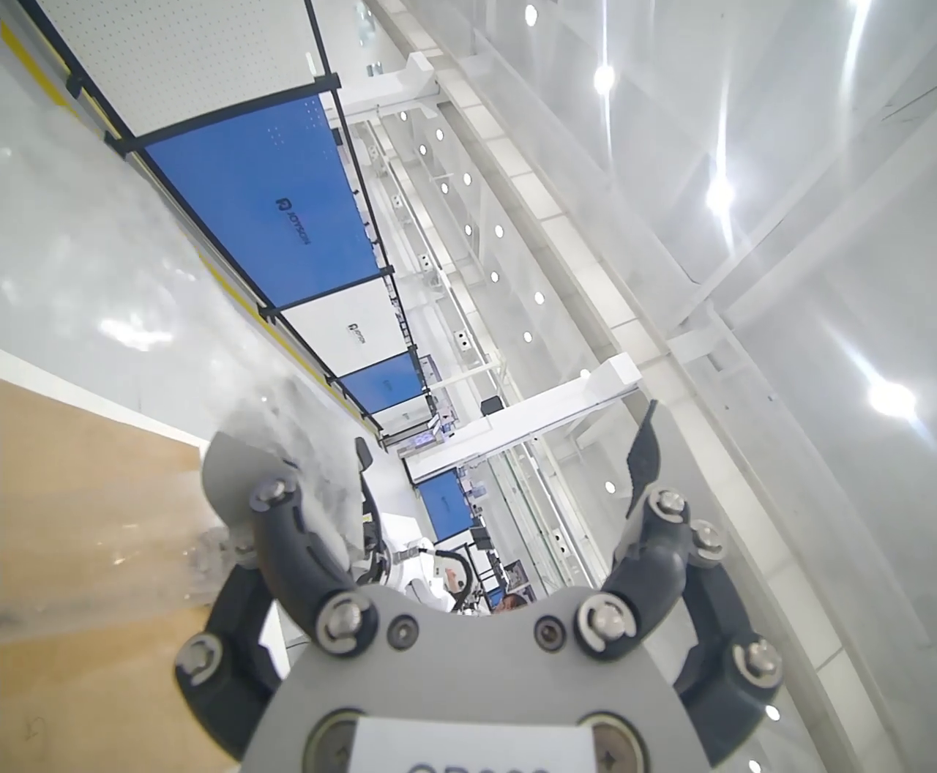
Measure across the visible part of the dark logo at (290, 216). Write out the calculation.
Physical size ~ 33.6 cm
Endpoints: (281, 198), (304, 244)
Apparent size = sqrt((304 - 281)**2 + (244 - 198)**2) = 51 px
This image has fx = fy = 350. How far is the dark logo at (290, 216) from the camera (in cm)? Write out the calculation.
Depth = focal length * physical size / apparent size = 350 * 33.6 / 51 = 230.6 cm
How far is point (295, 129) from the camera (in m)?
1.878
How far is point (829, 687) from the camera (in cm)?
425.1
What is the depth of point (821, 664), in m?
4.366
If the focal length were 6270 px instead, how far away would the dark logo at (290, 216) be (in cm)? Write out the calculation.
Depth = focal length * physical size / apparent size = 6270 * 33.6 / 51 = 4130.8 cm
